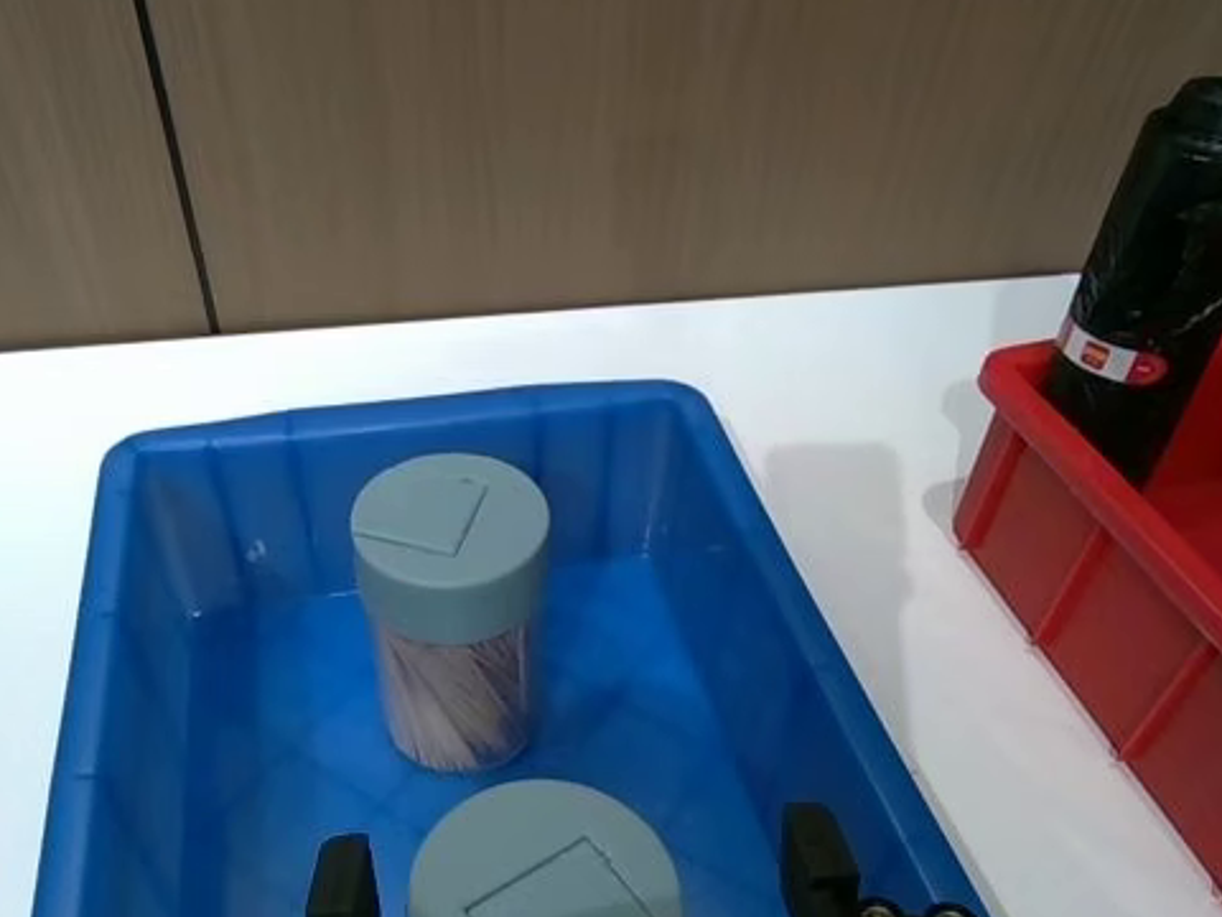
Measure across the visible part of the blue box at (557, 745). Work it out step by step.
Physical size ≈ 17.1 cm
Opposite edges: (52, 802), (869, 710)
Size in the image = √((869 - 52)² + (802 - 710)²) = 822 px
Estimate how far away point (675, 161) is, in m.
0.441
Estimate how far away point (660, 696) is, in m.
0.304
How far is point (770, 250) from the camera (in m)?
0.483
